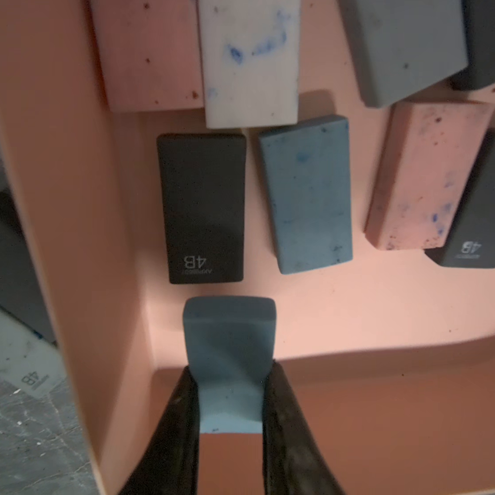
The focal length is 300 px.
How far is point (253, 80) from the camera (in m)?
0.077
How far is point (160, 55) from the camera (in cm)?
7.4
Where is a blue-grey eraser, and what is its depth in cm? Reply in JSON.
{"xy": [306, 149], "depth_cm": 8.3}
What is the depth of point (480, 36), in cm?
7.5
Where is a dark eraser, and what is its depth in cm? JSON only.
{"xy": [203, 160], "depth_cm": 8.3}
